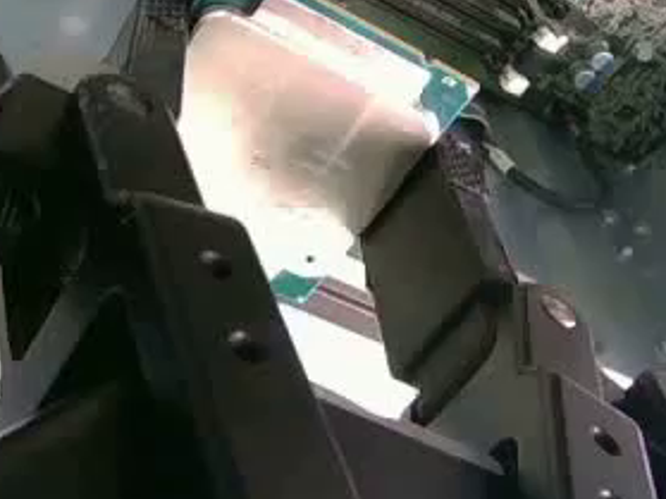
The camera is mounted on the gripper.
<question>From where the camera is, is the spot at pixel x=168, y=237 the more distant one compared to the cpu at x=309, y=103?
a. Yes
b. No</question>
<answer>b</answer>
